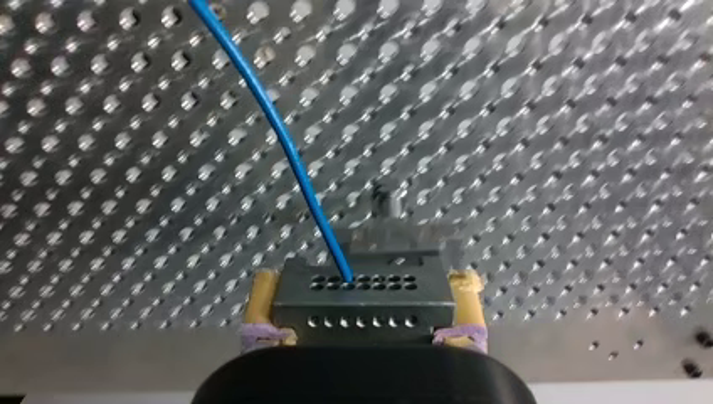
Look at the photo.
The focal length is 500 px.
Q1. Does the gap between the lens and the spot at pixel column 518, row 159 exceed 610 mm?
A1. nope

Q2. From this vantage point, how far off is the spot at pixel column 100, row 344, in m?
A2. Roughly 0.350 m from the viewpoint.

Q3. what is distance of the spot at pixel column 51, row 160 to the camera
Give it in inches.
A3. 10.9 in from the camera.

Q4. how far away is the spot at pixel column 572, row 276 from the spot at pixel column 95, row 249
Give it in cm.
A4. Just about 29.2 cm.

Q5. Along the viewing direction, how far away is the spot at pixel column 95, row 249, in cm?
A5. Its depth is about 30.7 cm.

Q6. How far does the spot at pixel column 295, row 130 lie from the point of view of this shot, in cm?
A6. Looks like 26.4 cm.

